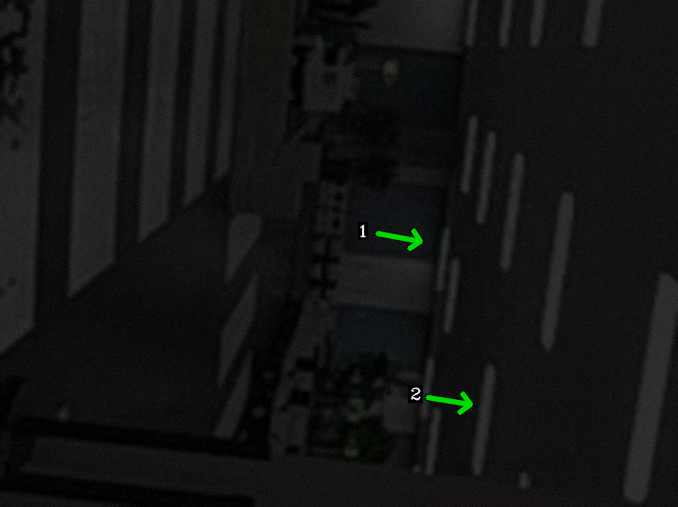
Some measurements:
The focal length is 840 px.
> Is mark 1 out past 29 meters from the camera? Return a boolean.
False
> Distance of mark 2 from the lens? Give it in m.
9.91
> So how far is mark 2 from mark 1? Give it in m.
4.09
